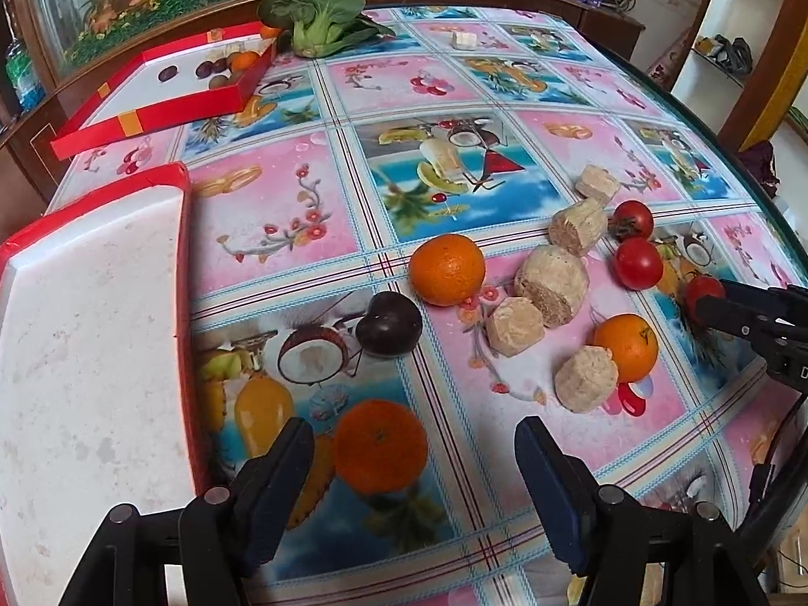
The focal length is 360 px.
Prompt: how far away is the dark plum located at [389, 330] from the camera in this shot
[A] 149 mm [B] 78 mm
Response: A

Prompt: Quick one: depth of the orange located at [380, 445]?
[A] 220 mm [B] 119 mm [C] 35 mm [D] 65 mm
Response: B

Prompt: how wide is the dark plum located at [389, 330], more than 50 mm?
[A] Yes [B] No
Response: B

